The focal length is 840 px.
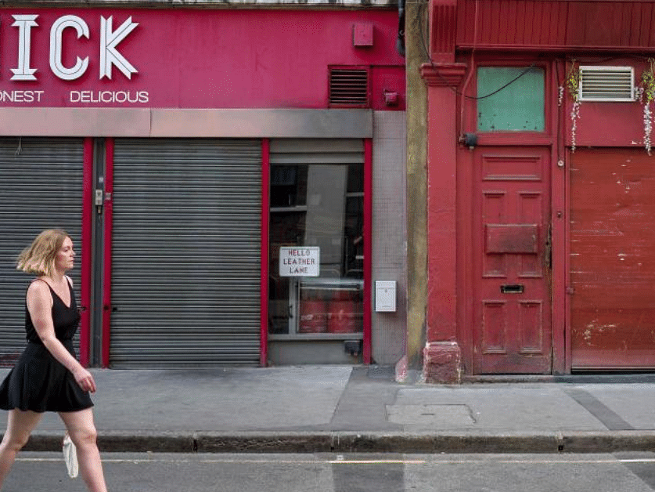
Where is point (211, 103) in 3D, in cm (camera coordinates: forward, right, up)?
(1102, -152, 188)

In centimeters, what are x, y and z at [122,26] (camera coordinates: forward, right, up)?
(1095, -269, 288)

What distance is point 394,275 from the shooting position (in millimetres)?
11095

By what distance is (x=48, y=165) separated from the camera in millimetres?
10895

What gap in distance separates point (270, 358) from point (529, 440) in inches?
177

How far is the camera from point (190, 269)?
36.1ft

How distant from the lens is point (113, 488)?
6092mm

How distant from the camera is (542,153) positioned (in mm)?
10320

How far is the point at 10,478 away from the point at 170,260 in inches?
194

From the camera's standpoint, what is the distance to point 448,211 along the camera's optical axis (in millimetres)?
10109

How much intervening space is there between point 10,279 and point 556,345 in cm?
696

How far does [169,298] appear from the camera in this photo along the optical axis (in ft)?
36.0

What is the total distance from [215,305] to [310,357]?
143 centimetres

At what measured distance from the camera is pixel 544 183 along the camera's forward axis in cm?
1032

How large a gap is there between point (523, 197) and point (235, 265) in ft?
12.2

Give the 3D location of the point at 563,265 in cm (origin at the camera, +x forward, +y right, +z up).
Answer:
(1025, 282, -23)

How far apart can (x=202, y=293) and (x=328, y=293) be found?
1.67 m

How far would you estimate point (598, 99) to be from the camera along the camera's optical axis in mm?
10349
